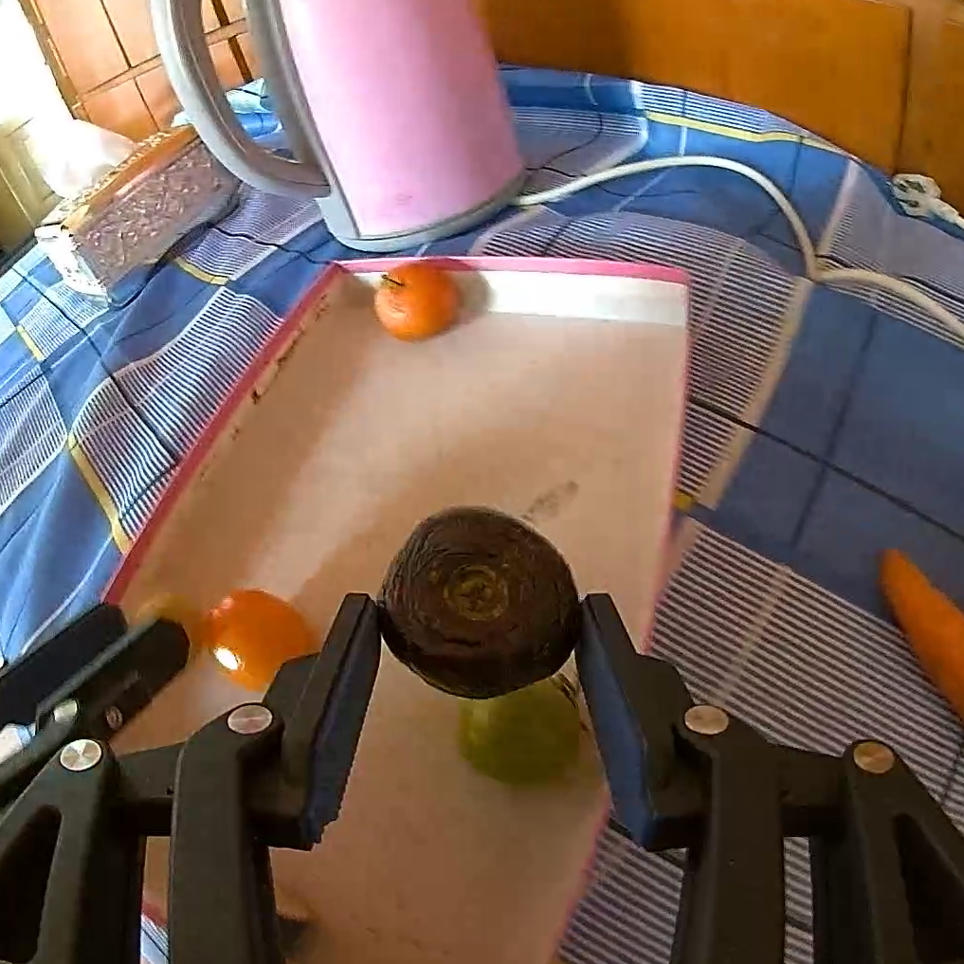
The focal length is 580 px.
**If the gripper picked up the blue checked cloth at (844,434), would it bring it closer to the camera or farther from the camera to place it at the dark brown round root?**
closer

**Measured against the blue checked cloth at (844,434), does the orange fruit at (417,293) sit left or right in the frame?**
left

**If the robot picked up the dark brown round root, which way would it have to carry it in the image to reach the orange fruit at (417,293), down or up?**
up

**In this photo, would you say the dark brown round root is down or up from the blue checked cloth at (844,434)?**
down

**Is the dark brown round root over 57 mm across? Write 1 for yes and 0 for no.**
0

**Is the orange fruit at (417,293) narrow enough to be grasped by fingers that can open only to 70 mm? Write 1 for yes and 0 for no.**
1

**Please say whether the dark brown round root appears left or right of the blue checked cloth at (844,434) in the photo.**
left

**If the orange fruit at (417,293) stays put, does the dark brown round root need a nudge closer to the camera or farther from the camera to meet it?**
farther

